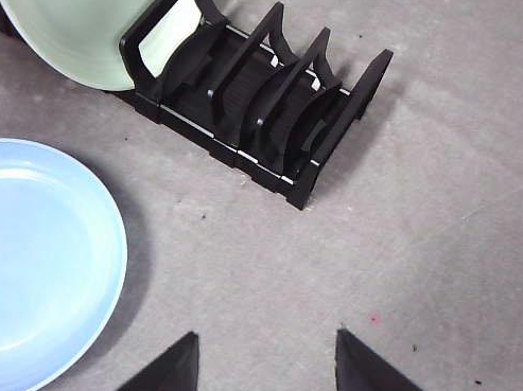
Nudging the blue plate near (22, 234) so it sits nearer the image's vertical centre line means moving it which way, left or right? Answer in JSON. Answer: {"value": "right"}
Which side should I shove the blue plate near (22, 234) from, right or left, so it slides out of the frame across the more distant side edge? Answer in JSON. Answer: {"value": "left"}
